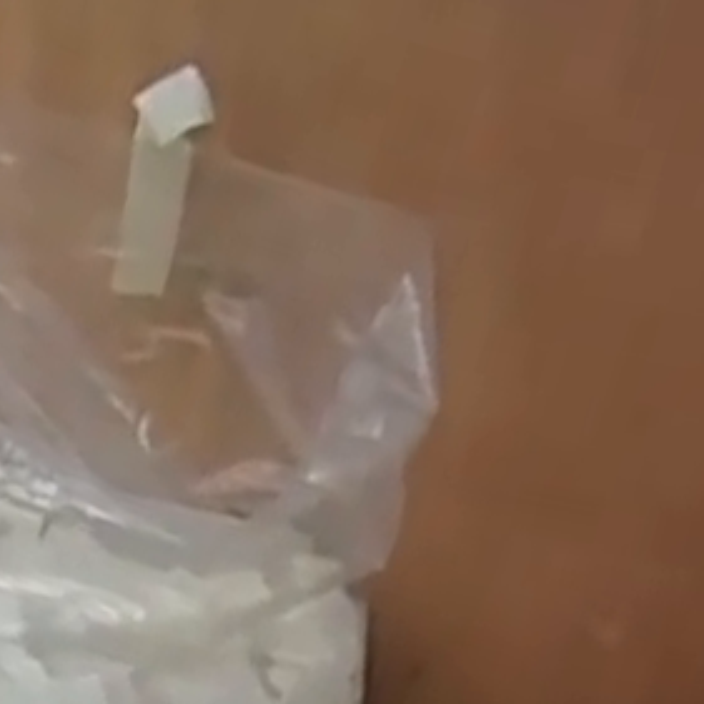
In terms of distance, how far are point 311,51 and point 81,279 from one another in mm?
107

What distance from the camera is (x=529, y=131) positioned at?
2.001 ft

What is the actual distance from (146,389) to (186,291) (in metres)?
0.043

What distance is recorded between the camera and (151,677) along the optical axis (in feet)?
1.810

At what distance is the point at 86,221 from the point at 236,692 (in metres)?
0.163

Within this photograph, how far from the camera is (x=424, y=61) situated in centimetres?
59.0

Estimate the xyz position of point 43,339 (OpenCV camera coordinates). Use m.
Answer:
(-0.095, -0.004, 0.533)

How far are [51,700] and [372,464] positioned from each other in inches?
5.12

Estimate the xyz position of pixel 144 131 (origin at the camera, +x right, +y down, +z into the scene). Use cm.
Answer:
(-6.3, -6.7, 53.2)

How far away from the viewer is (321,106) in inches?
23.80

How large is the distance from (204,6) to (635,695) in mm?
291

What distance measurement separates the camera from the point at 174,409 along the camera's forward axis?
617mm

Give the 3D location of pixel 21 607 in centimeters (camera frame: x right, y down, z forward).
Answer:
(-10.1, 7.8, 52.6)

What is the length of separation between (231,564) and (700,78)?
23.2cm

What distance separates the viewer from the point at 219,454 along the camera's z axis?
633 mm

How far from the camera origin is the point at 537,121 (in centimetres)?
60.6

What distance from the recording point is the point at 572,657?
25.31 inches

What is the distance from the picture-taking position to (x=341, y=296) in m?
0.567
